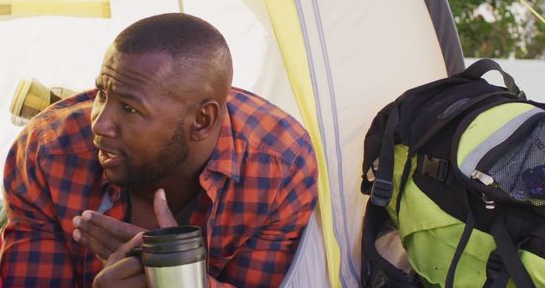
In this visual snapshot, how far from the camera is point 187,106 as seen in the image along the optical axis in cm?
254

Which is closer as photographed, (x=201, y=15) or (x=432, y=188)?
(x=432, y=188)

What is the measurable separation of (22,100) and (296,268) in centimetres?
184

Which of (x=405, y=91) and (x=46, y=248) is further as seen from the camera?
(x=405, y=91)

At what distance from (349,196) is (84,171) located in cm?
76

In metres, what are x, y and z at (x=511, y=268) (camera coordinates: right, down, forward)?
(0.59, 0.31, 2.62)

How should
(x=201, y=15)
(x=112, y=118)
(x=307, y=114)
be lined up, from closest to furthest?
(x=112, y=118) → (x=307, y=114) → (x=201, y=15)

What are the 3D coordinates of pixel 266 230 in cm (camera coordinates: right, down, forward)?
(-2, 22, 269)

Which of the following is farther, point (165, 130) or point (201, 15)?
point (201, 15)

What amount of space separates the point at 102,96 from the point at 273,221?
1.78ft

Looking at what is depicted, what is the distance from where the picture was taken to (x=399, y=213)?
288 centimetres

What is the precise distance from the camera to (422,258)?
2.86 m

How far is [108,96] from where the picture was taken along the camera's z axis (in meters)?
2.49

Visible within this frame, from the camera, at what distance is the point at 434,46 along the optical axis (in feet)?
11.2

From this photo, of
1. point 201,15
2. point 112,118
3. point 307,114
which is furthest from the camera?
point 201,15

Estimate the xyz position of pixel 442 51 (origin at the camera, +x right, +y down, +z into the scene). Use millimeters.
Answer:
(550, -300, 3420)

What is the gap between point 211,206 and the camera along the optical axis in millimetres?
2660

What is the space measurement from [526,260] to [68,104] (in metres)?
1.25

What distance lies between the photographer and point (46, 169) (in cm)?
260

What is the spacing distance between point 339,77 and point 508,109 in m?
0.48

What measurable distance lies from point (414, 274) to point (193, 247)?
96 centimetres

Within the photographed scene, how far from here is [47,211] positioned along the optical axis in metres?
2.61

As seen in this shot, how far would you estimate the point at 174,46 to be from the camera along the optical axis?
254 cm
